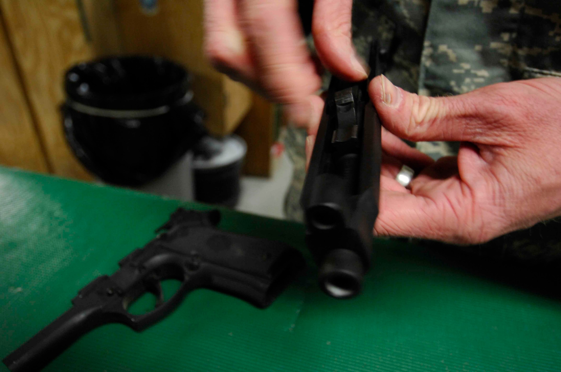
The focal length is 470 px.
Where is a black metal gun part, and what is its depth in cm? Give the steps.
Position in the image: (345, 184)
Edges: (334, 296), (374, 43)
Span in the image = √((374 - 334)² + (296 - 43)²) = 256 px
Real span ≈ 15.0 cm
Depth = focal length · real span / span in the image = 470 · 15.0 / 256 = 27.5 cm
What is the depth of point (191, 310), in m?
0.381
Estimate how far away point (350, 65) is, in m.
0.341
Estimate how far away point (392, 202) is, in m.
0.351
